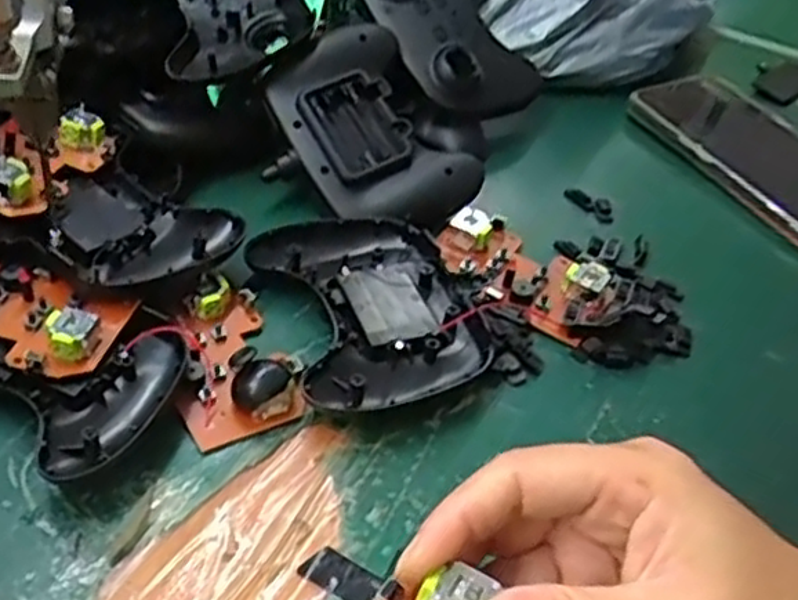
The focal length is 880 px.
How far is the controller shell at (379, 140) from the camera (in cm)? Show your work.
Edges: (308, 49), (441, 228)
Real size ~ 11.8 cm
Apparent size = sqrt((441 - 308)**2 + (228 - 49)**2) = 223 px
Distance from the camera = focal length * real size / apparent size = 880 * 11.8 / 223 = 46.6 cm
